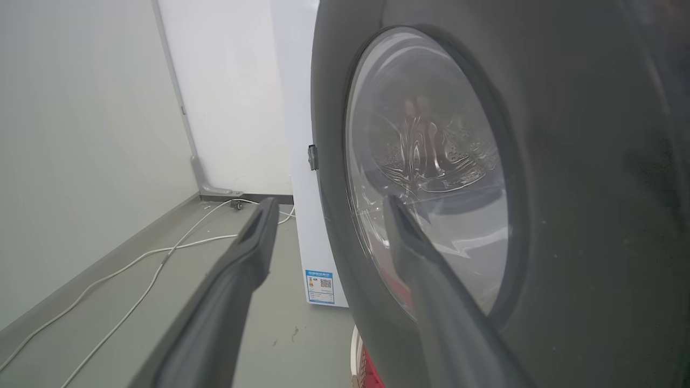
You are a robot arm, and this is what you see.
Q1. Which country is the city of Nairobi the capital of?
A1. Nairobi is the capital of Kenya.

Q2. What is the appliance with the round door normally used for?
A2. It is a washing machine, normally used for washing clothes.

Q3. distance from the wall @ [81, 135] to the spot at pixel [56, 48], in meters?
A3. approx. 0.245 metres

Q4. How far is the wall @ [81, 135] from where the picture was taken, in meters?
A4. approx. 0.768 metres

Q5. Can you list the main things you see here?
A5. I can see a white appliance with an open round door, pale walls, a grey floor, white cables, a blue and white label, part of something red low down, and two dark gripper fingers.

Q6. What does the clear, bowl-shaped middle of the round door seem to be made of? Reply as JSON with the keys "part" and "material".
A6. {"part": "clear middle of the round door", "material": "glass or clear plastic"}

